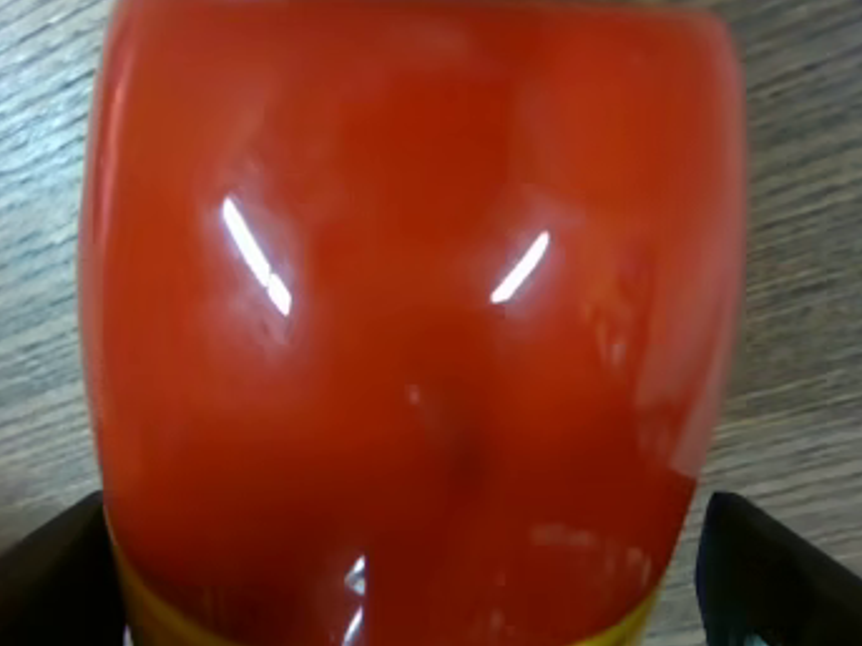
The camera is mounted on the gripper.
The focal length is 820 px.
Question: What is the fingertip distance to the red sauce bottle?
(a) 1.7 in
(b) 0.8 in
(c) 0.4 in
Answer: (a) 1.7 in

